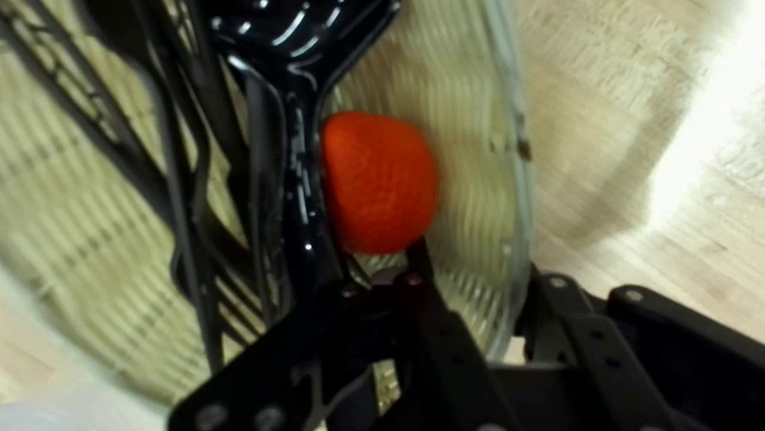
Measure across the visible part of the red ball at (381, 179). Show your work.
Actual size ≈ 4.6 cm
Edges: (375, 115), (390, 253)
Size in the image = √((390 - 375)² + (253 - 115)²) = 139 px
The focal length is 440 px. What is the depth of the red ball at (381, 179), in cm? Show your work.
Distance = focal length · actual size / size in the image = 440 · 4.6 / 139 = 14.6 cm
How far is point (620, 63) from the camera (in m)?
0.14
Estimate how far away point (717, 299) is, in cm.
15.9
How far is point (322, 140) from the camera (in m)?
0.13
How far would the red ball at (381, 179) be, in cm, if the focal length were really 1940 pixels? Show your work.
Distance = focal length · actual size / size in the image = 1940 · 4.6 / 139 = 64.2 cm
